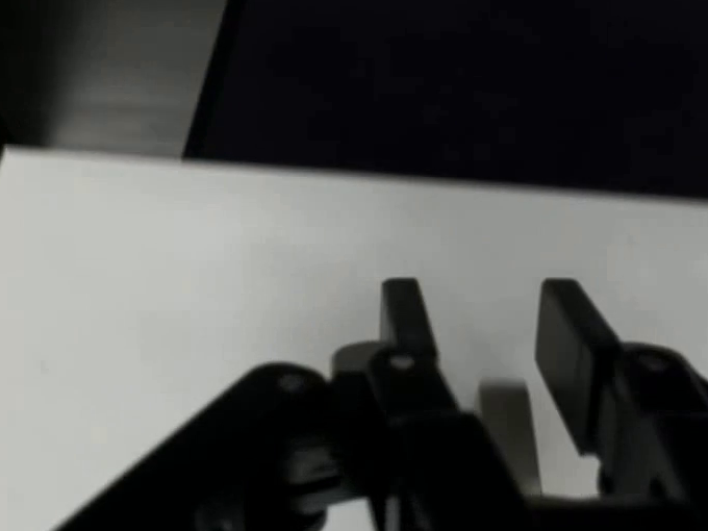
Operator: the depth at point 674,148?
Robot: 45.1 cm
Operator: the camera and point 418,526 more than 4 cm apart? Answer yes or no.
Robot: yes
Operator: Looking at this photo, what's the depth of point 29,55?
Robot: 77.4 cm
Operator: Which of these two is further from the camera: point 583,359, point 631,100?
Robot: point 631,100
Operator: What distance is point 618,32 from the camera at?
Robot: 50.1 cm
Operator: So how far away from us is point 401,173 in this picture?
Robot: 44.3 cm
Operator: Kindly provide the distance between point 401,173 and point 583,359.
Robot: 31.0 cm
